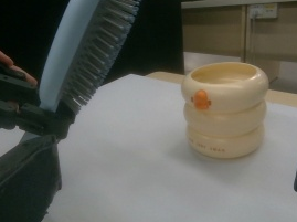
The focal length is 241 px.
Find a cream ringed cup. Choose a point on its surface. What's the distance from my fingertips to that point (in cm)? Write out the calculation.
Where the fingertips would meet: pixel (173, 139), depth ≈ 11.2 cm
Cream ringed cup: pixel (225, 109), depth ≈ 26.8 cm
Forward = object depth - fingertip depth = 26.8 - 11.2 = 15.6 cm
Right of the fingertips ≈ 7.1 cm
Down from the fingertips ≈ -2.4 cm
Straight-line distance = √(forward² + right² + down²) = √(15.6² + 7.1² + (-2.4)²) = 17.3 cm
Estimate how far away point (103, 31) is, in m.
0.171
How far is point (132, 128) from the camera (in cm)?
41.4
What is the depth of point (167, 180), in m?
0.291
